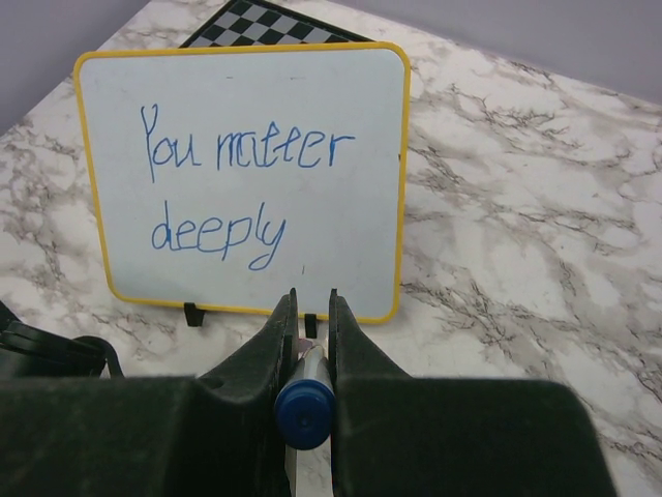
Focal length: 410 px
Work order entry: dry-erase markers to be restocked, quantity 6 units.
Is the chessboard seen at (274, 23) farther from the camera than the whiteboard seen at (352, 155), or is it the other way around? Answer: The chessboard
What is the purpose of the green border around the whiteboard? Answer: The border is yellow, not green.
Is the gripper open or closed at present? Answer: Closed around an object.
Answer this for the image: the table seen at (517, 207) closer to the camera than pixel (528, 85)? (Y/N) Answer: Y
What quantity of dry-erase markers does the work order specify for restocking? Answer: The work order specifies 6 units of dry-erase markers.
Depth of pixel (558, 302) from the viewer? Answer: 44.6 cm
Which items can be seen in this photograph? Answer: The view includes a framed whiteboard with handwriting, a checkered board, a marker with a blue end, black gripper fingers and a marble-patterned surface.
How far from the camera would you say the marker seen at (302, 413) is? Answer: 6.9 cm
